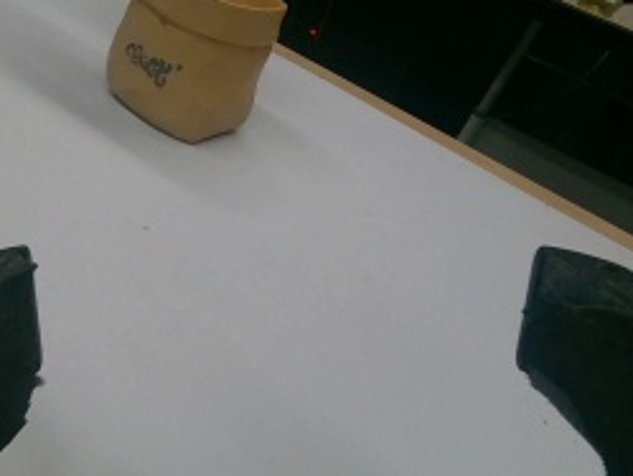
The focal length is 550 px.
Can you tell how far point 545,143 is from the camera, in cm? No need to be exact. ~168 centimetres.
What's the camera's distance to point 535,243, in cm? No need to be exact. ~36 centimetres.
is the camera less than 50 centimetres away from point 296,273 Yes.
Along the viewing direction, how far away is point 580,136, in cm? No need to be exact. ~164 centimetres.
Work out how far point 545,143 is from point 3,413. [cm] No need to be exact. ~177 centimetres.
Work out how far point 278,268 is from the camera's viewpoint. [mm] ~238 millimetres.
